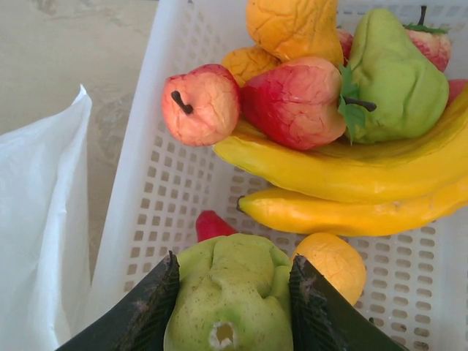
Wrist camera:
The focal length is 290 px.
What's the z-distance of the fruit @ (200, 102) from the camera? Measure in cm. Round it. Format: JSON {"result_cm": 16}
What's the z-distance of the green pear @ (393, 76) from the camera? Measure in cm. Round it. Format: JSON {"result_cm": 16}
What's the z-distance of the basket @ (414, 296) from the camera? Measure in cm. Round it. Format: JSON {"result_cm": 22}
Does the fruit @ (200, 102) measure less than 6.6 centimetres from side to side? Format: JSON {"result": true}
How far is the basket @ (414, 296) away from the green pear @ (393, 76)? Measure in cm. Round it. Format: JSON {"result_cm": 17}
